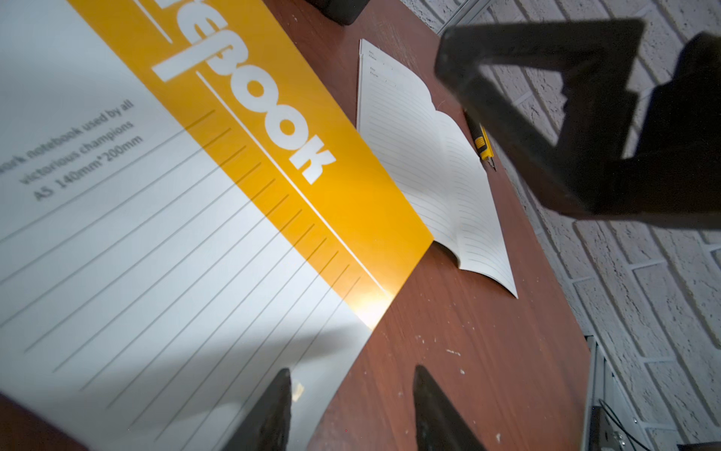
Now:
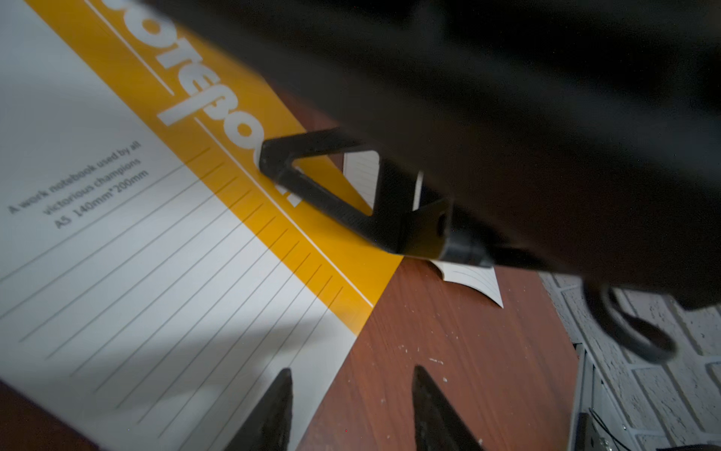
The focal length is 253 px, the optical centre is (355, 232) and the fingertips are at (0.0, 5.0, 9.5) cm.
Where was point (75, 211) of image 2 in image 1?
[58, 182]
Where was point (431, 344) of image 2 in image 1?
[447, 334]
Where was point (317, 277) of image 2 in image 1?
[332, 266]
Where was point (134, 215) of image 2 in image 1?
[127, 189]
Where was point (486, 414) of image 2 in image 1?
[503, 408]
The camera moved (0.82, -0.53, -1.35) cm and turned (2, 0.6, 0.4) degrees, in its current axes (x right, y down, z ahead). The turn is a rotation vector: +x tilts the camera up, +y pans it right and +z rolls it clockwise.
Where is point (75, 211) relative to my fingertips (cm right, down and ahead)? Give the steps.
In image 1: (58, 182)
Lens distortion: small
Without the rotation = (58, 182) rotated by (-2, -0.6, -0.4) degrees = (53, 193)
Shift in x = 53 - 75 = -22 px
Pixels from centre = 53 - 355 = -302 px
Depth = (focal length × move right - pixels from centre × move ahead) / shift = (253 × 0.82 - (-302) × (-1.35)) / (-22) = (207.46 - 407.7) / (-22) = -200.24 / (-22) = 9.1 cm
Right of the camera = (x - centre x) × depth / focal length = (75 - 355) × 9.1 / 253 = -10.1 cm
Down from the camera = (y - centre y) × depth / focal length = (211 - 232) × 9.1 / 253 = -0.8 cm
From the fingertips = (right, down, depth) - fingertips = (-10.1, -0.8, 9.1) - (0.0, 5.0, 9.5) = (-10.1, -5.8, -0.4) cm
Between the fingers? no
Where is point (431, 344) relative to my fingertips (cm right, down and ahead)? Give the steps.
In image 1: (447, 334)
Lens distortion: small
Without the rotation = (447, 334) rotated by (-2, -0.6, -0.4) degrees = (446, 343)
Shift in x = 446 - 431 = 15 px
Pixels from centre = 446 - 355 = 91 px
Depth = (focal length × move right - pixels from centre × move ahead) / shift = (253 × 0.82 - 91 × (-1.35)) / 15 = (207.46 - (-122.85)) / 15 = 330.31 / 15 = 22.0 cm
Right of the camera ≈ 6.6 cm
Down from the camera ≈ 9.1 cm
From the fingertips = (right, down, depth) - fingertips = (6.6, 9.1, 22.0) - (0.0, 5.0, 9.5) = (6.6, 4.1, 12.5) cm
Between the fingers? no
